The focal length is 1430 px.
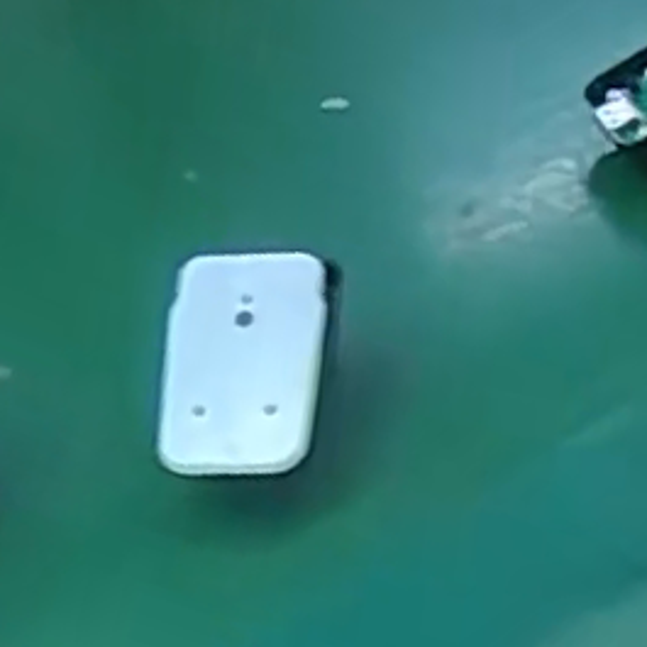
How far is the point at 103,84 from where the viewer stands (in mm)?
701

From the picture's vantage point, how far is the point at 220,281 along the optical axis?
1.396 ft

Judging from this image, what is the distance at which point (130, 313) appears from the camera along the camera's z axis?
0.744m

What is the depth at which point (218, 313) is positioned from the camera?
42.2cm

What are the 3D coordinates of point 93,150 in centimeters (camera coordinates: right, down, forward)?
(-11.4, -8.6, 71.2)

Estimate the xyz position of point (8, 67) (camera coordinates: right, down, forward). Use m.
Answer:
(-0.148, -0.121, 0.674)

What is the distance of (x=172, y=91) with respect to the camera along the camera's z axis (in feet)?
2.355

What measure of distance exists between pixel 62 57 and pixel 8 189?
6.9 centimetres

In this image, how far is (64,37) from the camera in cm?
68.0

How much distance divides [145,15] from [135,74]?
3.0 centimetres

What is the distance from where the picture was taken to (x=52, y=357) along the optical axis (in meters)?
0.725

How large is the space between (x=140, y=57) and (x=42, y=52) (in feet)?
0.160

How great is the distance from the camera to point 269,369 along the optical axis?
41.1 centimetres

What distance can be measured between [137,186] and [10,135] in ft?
0.238

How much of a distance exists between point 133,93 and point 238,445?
1.145 ft

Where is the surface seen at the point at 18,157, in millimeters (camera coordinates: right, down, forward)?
(-146, -80, 692)

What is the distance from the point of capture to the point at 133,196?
730 mm

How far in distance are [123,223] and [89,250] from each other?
0.022 meters
